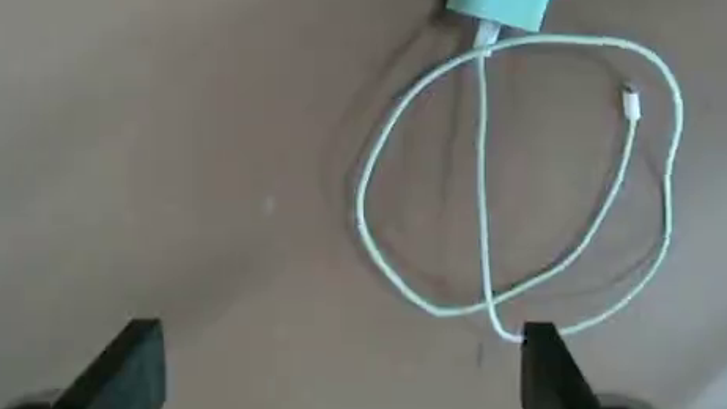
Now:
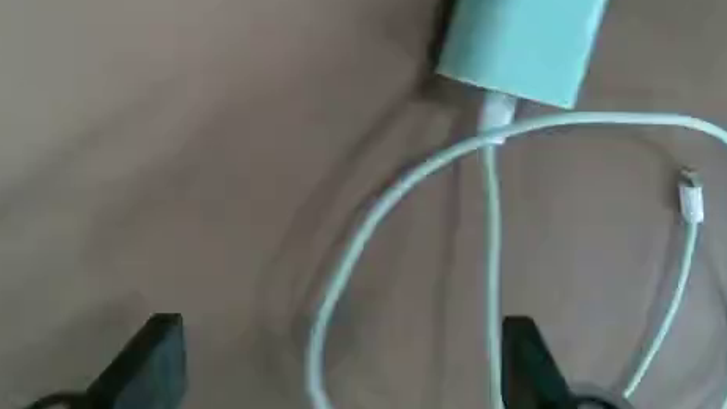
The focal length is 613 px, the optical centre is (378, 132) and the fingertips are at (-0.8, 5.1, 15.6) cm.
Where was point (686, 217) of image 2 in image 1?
[627, 116]
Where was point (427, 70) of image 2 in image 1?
[440, 5]
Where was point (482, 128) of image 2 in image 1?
[476, 45]
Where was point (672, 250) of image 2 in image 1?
[616, 141]
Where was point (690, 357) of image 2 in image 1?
[630, 223]
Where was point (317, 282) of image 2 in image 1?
[363, 150]
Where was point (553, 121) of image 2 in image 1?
[526, 40]
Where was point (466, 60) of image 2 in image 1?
out of view
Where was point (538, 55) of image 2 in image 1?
out of view
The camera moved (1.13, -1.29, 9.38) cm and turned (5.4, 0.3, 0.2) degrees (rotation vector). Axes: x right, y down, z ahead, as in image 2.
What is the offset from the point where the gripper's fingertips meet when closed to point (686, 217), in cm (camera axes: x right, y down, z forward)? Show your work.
Same point in image 1: (627, 116)
Lens distortion: small
With the camera's turn undone = (627, 116) rotated by (-5.4, -0.3, -0.2) degrees = (624, 173)
Parallax in x = 624 - 686 = -62 px
Pixels from centre = 624 - 378 = 246 px
Depth = (focal length * move right - pixels from centre * move ahead) / parallax = (613 * 1.13 - 246 * 9.38) / (-62) = (692.69 - 2307.48) / (-62) = -1614.79 / (-62) = 26.0 cm
Right of the camera = (x - centre x) * depth / focal length = (686 - 378) * 26.0 / 613 = 13.1 cm
Down from the camera = (y - centre y) * depth / focal length = (217 - 132) * 26.0 / 613 = 3.6 cm
Offset = (right, down, depth) - fingertips = (13.1, 3.6, 26.0) - (-0.8, 5.1, 15.6) = (13.9, -1.5, 10.4) cm
Between the fingers? no
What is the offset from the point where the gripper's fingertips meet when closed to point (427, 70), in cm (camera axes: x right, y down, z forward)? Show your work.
Same point in image 1: (440, 5)
Lens distortion: small
With the camera's turn undone = (440, 5) rotated by (-5.4, -0.3, -0.2) degrees = (436, 64)
Parallax in x = 436 - 427 = 9 px, too small to triangulate
Estimated depth ≈ 19.8 cm
Right of the camera = (x - centre x) * depth / focal length = (427 - 378) * 19.8 / 613 = 1.6 cm
Down from the camera = (y - centre y) * depth / focal length = (70 - 132) * 19.8 / 613 = -2.0 cm
Offset = (right, down, depth) - fingertips = (1.6, -2.0, 19.8) - (-0.8, 5.1, 15.6) = (2.4, -7.1, 4.2) cm
Between the fingers? no
